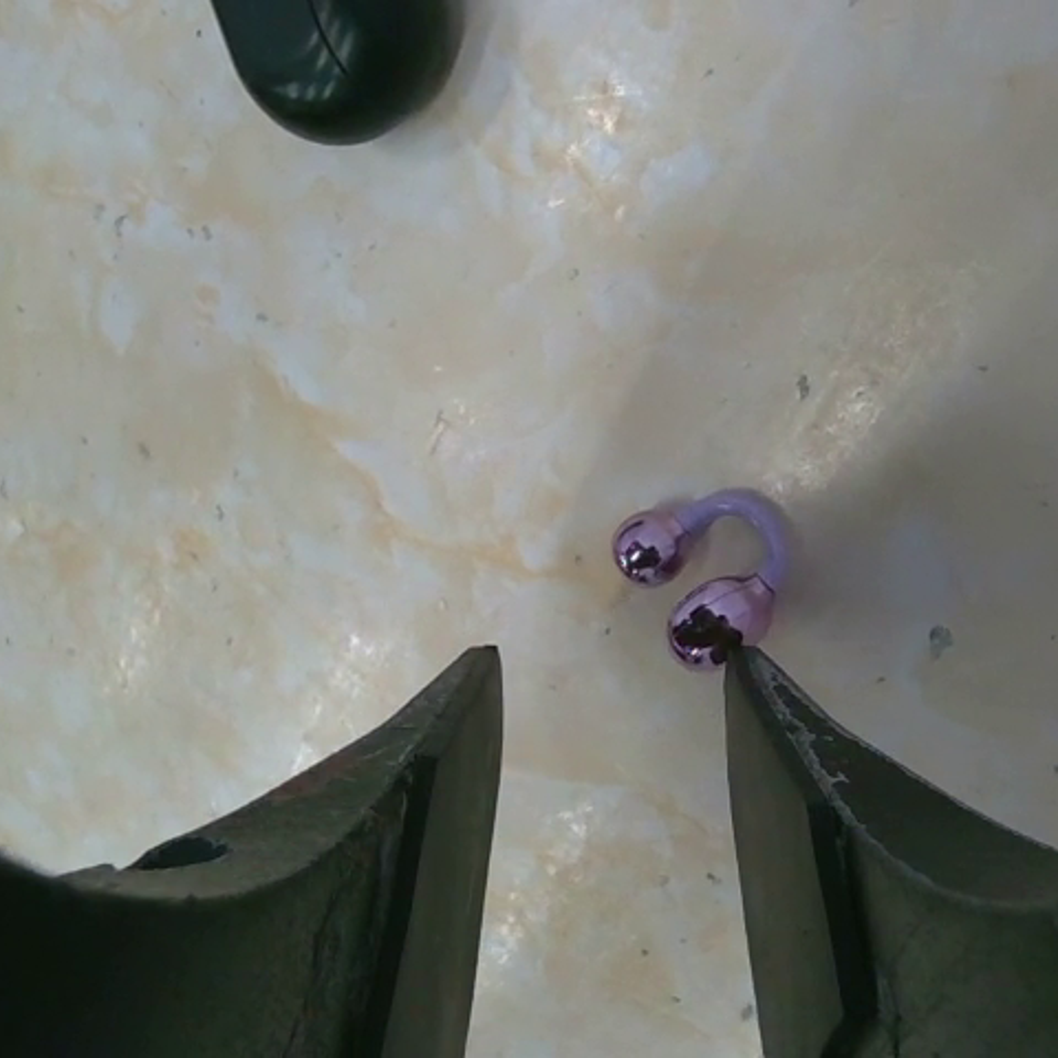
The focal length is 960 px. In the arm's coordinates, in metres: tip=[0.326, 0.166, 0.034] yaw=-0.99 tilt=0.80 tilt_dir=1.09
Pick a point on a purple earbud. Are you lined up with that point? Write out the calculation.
Purple earbud: at (719, 618)
Going straight down, the gripper lands at: (670, 632)
Gap right in the picture ≈ 0.012 m
Gap up in the picture ≈ 0.006 m
Picture right, in the arm's axes = (cos(yaw), sin(yaw)) = (cos(-0.99), sin(-0.99)) = (0.549, -0.836)
Picture up, in the arm's axes = (-sin(yaw), cos(yaw)) = (0.836, 0.549)
Move = gap right × picture right + gap up × picture up = 0.012 × (0.549, -0.836) + 0.006 × (0.836, 0.549) = (0.012, -0.007) m
New position = tip + move = (0.326, 0.166) + (0.012, -0.007) = (0.338, 0.159) m
Distance to move = √(0.012² + (-0.007)²) = 0.014 m
Lined up (within 0.02 m)? 0.014 < 0.02, so yes
